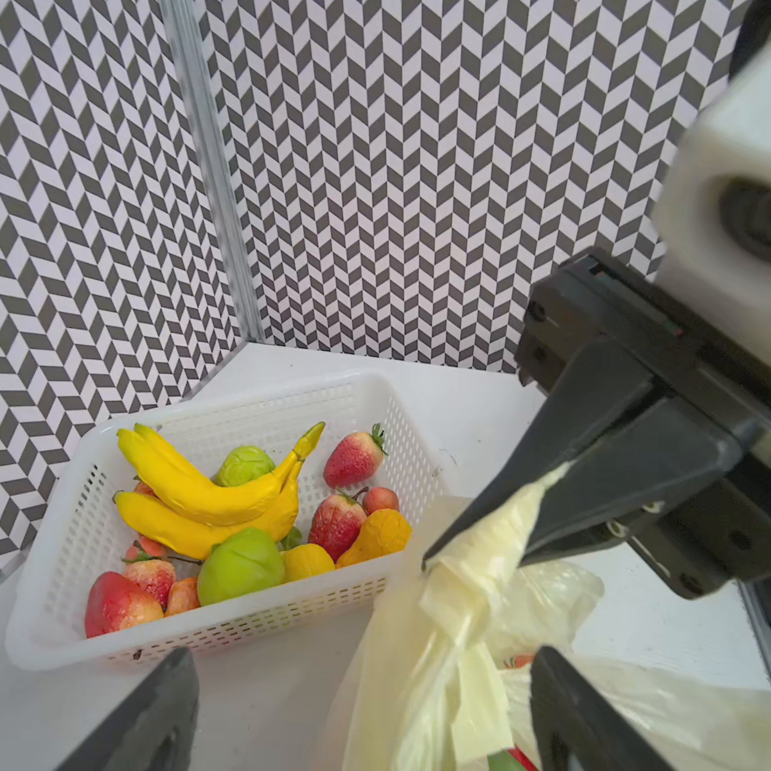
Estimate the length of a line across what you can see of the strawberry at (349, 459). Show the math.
Actual size ~ 7.0 cm
Edge pixels: (324, 469), (383, 447)
Size in the image = sqrt((383 - 324)**2 + (469 - 447)**2) = 63 px
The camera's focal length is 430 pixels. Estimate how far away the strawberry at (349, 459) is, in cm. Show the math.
Depth = focal length * actual size / size in the image = 430 * 7.0 / 63 = 47.8 cm
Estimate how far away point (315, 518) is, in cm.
43.0
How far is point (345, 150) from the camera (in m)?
0.63
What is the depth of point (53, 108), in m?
0.47
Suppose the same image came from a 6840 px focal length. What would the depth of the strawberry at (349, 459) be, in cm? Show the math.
Depth = focal length * actual size / size in the image = 6840 * 7.0 / 63 = 760.0 cm
